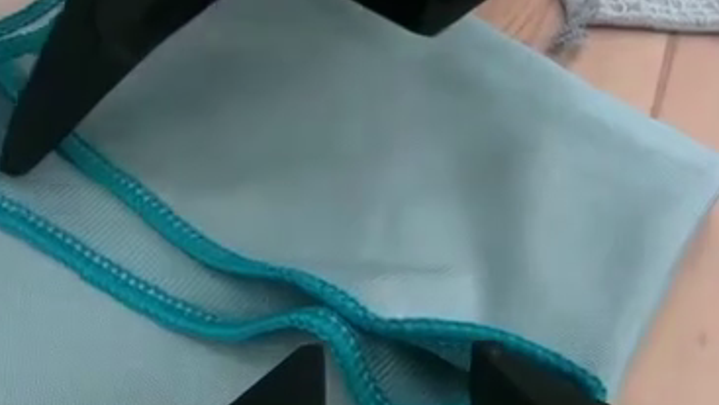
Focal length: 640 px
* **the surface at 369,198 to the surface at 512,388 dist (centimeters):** 8
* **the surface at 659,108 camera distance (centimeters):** 21
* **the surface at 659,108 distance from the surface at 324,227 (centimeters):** 13
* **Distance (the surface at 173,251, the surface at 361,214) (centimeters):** 5
